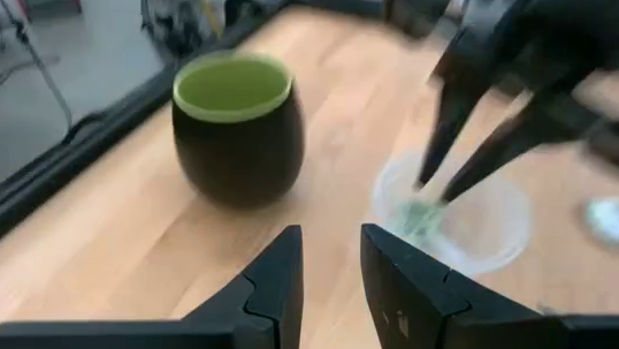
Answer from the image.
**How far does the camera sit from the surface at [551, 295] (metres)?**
Along the camera's viewing axis, the surface at [551, 295] is 0.275 m out.

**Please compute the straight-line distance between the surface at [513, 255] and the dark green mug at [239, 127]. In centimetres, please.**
Between the surface at [513, 255] and the dark green mug at [239, 127], the distance is 19.1 cm.

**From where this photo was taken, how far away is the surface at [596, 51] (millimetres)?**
The surface at [596, 51] sits 187 mm from the camera.

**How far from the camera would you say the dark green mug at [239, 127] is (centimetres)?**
The camera is separated from the dark green mug at [239, 127] by 24.3 cm.

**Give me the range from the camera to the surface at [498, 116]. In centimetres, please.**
The surface at [498, 116] is at a depth of 44.1 cm.

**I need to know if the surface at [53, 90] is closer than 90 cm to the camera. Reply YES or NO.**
NO.

